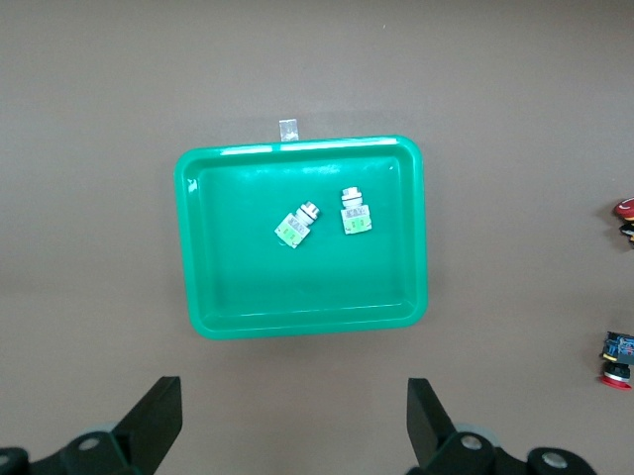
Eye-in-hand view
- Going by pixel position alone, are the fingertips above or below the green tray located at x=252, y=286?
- In the photo, the fingertips are below the green tray located at x=252, y=286.
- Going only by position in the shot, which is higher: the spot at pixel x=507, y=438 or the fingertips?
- In the shot, the fingertips appear higher than the spot at pixel x=507, y=438.
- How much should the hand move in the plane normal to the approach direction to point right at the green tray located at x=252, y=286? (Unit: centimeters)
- The gripper should go 8.8 centimeters to the left and 3.6 centimeters down.
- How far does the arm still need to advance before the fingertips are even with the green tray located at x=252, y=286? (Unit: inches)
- Around 15.2 inches forward.
